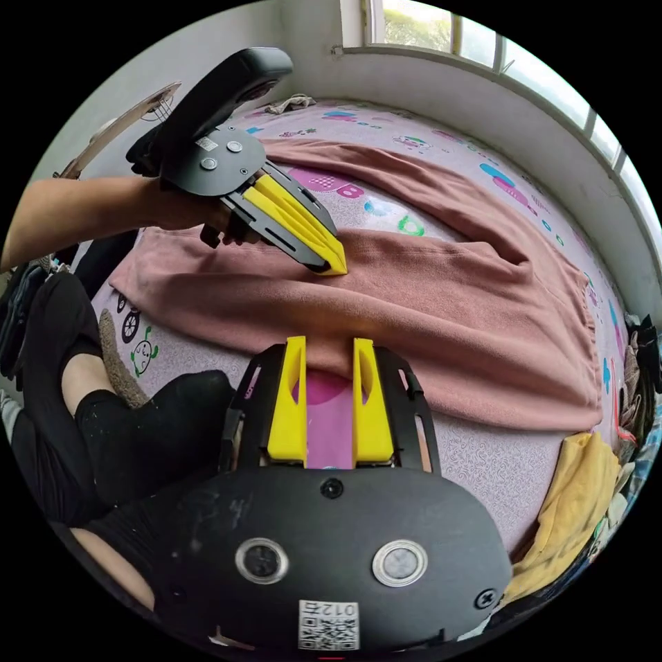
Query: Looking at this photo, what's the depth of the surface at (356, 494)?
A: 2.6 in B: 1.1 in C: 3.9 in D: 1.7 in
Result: D
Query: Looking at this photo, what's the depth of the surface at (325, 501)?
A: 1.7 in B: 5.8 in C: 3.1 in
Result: A
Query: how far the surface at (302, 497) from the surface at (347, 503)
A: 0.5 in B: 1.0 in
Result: A
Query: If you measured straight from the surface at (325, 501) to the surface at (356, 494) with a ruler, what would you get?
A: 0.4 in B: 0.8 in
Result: A
